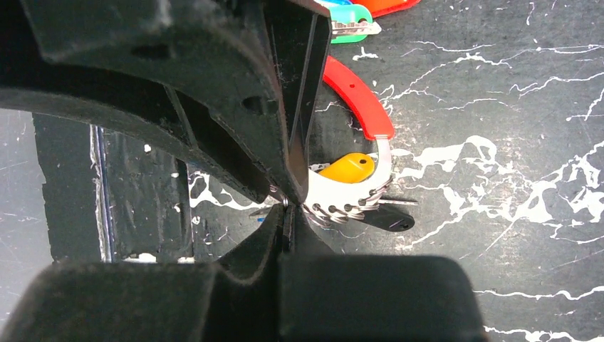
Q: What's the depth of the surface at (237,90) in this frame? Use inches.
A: 2.5 in.
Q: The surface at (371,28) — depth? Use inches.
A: 7.5 in, roughly.
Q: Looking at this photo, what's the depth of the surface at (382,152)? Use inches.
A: Roughly 6.8 in.
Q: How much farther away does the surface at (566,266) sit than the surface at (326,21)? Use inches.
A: Approximately 3.3 in.
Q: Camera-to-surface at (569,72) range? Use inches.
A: Close to 7.4 in.
